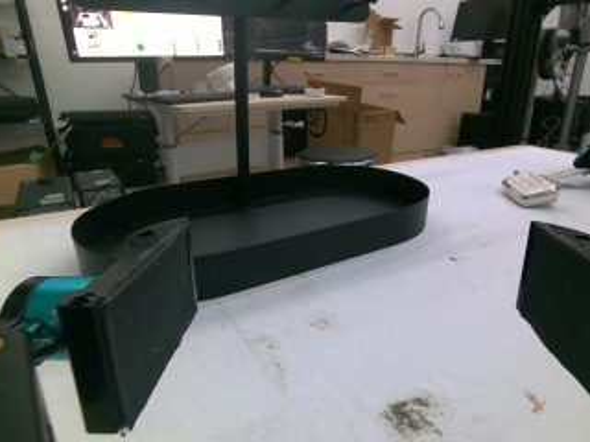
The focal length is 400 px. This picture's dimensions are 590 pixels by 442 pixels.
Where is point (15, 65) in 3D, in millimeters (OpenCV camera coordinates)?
(-1704, -953, 2529)

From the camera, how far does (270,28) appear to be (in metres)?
1.82

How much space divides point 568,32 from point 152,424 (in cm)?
355.0

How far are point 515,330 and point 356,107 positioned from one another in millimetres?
2104

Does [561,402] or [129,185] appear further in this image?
[129,185]

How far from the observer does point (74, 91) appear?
8.677 ft

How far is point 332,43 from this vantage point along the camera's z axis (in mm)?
2840

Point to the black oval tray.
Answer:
(295, 225)

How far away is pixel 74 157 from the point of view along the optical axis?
2.43 m

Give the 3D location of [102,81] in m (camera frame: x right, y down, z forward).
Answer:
(-1.257, -0.912, 2.681)

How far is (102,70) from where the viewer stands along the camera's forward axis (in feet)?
8.73

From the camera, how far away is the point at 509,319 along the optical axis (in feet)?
0.73

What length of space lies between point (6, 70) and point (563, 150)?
414.6cm

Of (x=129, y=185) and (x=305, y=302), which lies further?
(x=129, y=185)

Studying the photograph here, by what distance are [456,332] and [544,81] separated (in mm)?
3883

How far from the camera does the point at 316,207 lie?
39.9 cm

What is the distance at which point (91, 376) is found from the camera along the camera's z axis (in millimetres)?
63

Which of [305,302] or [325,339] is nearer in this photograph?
[325,339]
